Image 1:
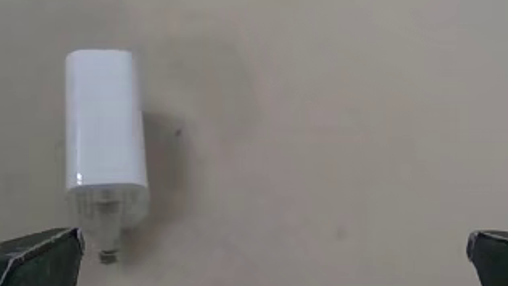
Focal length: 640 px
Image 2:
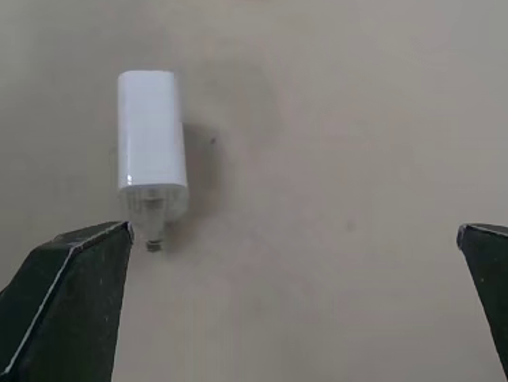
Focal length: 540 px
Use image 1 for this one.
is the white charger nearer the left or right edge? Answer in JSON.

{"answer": "left"}

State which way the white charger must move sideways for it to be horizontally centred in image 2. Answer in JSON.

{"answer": "right"}

